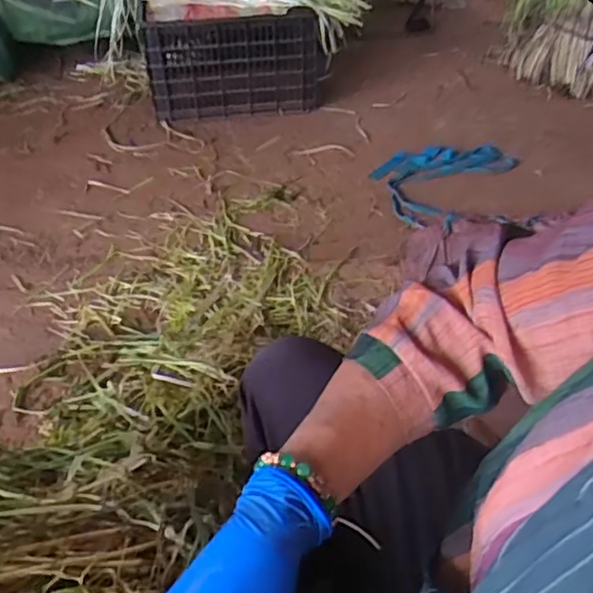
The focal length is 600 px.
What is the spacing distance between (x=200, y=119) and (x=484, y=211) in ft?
2.826

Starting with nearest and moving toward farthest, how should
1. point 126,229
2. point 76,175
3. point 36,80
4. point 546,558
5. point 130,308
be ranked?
point 546,558 < point 130,308 < point 126,229 < point 76,175 < point 36,80

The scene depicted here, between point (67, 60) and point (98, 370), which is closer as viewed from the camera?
point (98, 370)

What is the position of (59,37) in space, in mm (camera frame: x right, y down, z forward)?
(-733, -801, 1857)

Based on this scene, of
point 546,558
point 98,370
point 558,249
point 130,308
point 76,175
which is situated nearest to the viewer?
point 546,558

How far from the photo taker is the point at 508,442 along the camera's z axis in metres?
0.345

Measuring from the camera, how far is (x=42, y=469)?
25.01 inches

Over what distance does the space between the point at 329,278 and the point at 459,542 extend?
33.82 inches

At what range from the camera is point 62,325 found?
3.731 feet

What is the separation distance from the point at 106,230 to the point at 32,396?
469 millimetres

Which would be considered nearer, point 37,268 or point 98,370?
point 98,370

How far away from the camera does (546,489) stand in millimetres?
278

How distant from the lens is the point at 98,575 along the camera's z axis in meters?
0.404

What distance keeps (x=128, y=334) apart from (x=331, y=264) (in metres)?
0.438

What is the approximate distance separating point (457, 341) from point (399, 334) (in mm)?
38

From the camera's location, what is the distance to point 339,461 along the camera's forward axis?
1.106ft

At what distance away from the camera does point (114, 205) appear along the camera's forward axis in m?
1.427

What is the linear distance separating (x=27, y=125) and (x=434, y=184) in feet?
3.666

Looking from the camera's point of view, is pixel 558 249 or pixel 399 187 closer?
pixel 558 249

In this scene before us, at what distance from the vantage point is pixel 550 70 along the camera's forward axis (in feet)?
6.082

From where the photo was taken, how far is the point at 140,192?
1.470 metres

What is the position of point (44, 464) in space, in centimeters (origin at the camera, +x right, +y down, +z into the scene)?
(-26.8, 17.8, 63.9)

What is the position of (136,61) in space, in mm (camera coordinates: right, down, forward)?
(-505, -746, 1902)
